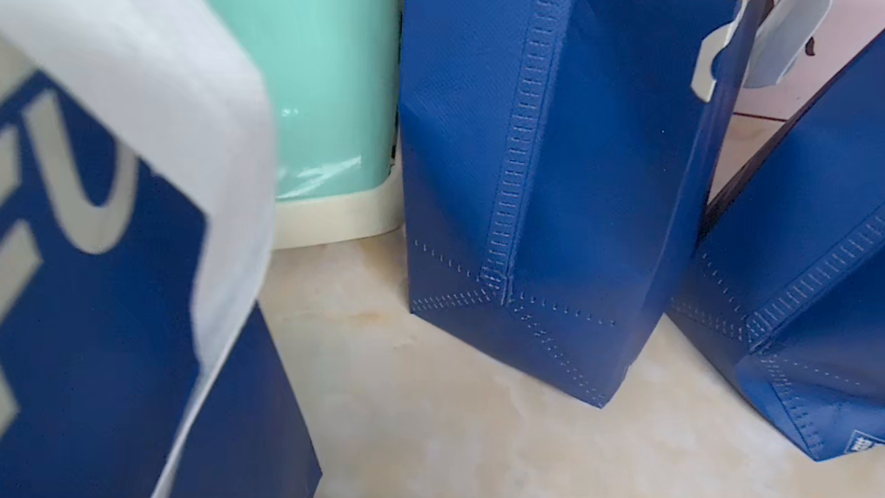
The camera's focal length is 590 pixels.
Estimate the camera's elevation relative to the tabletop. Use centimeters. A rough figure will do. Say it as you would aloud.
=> Twenty-six centimetres.
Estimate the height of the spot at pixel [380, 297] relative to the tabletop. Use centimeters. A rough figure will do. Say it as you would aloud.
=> Zero centimetres.
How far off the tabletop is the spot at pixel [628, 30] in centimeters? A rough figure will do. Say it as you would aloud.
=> Seventeen centimetres.
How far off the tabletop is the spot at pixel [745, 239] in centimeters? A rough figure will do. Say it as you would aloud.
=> Eight centimetres.
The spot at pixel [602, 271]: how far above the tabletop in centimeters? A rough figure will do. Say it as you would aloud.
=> Nine centimetres.
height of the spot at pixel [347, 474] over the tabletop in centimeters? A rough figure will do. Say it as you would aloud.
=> Zero centimetres.
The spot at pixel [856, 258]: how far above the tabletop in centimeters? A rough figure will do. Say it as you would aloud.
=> Ten centimetres.
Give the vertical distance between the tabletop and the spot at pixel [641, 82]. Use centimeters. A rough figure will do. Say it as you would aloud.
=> Sixteen centimetres.
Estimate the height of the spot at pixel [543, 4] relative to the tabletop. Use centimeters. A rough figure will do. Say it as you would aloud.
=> Seventeen centimetres.
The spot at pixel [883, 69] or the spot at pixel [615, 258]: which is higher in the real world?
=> The spot at pixel [883, 69].
